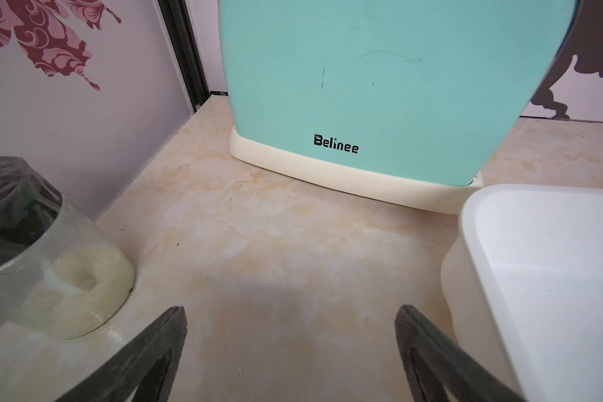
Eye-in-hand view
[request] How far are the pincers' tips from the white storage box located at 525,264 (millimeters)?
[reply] 211
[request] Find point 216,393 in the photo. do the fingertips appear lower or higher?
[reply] higher
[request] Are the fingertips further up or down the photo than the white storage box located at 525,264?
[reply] down
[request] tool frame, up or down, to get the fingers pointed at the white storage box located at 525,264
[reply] down
